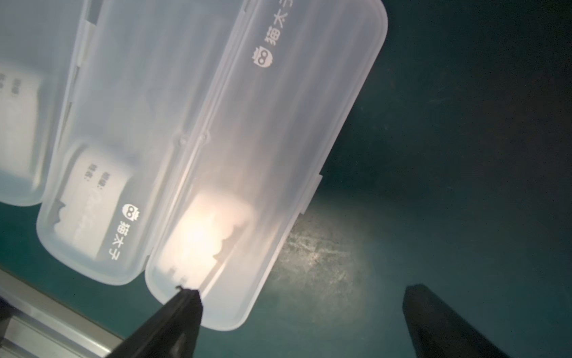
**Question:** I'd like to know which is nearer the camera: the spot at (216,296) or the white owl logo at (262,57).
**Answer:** the white owl logo at (262,57)

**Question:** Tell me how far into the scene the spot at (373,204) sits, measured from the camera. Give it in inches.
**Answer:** 5.9 inches

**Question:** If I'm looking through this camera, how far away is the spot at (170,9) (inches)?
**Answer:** 5.5 inches

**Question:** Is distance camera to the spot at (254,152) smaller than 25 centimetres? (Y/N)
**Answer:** Y

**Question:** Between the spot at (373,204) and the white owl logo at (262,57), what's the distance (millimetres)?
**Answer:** 112 millimetres

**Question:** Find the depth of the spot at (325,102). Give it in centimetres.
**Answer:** 14.1 centimetres

